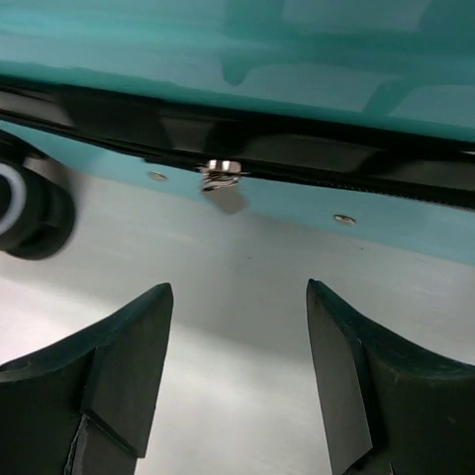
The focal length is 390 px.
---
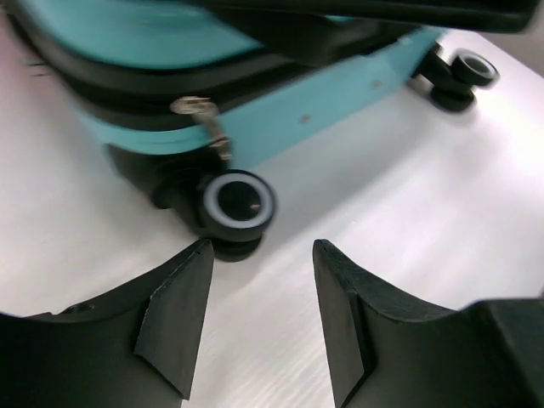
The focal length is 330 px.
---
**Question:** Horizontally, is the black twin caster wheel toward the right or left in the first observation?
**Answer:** left

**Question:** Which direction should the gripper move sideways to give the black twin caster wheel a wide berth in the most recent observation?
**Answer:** left

